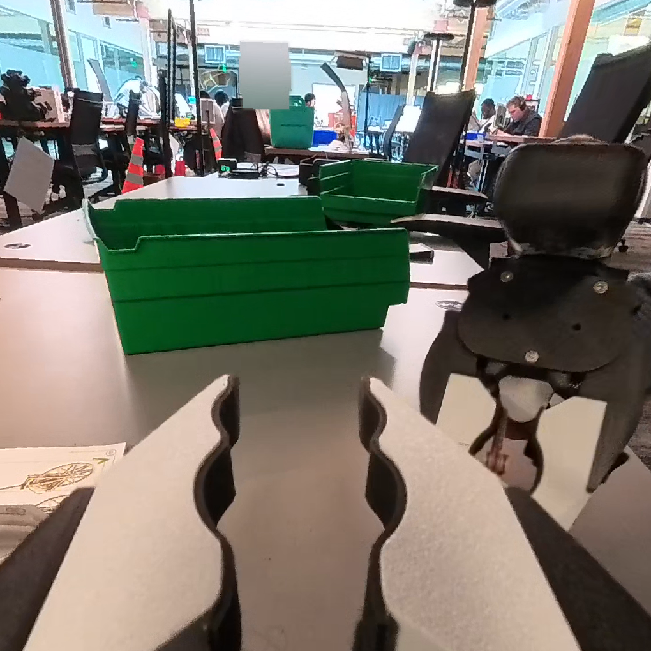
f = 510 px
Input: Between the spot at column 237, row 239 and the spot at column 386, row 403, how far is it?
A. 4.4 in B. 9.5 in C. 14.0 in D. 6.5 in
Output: C
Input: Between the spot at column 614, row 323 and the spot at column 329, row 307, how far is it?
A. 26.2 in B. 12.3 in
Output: B
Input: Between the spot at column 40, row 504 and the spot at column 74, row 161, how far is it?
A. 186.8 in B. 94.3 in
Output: A
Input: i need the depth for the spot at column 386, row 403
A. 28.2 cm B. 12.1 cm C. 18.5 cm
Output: B
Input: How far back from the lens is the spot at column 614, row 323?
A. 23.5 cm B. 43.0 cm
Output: A
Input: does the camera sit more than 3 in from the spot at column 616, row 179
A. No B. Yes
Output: B
